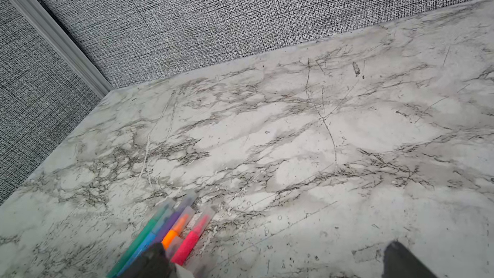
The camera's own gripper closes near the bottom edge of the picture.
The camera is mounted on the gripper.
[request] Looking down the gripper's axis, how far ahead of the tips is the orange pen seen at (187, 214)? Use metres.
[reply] About 0.201 m.
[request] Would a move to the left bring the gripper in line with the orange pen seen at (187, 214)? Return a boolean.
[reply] True
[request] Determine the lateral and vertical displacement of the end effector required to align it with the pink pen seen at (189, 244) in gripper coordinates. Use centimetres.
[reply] The in-plane displacement from the gripper axis to the pink pen seen at (189, 244) amounts to 11.8 cm to the left and 19.3 cm down.
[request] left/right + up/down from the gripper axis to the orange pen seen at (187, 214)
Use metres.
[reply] Move the gripper 0.134 m to the left and 0.189 m down.
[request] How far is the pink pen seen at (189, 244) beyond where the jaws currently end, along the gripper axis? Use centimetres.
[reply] About 15.8 cm.
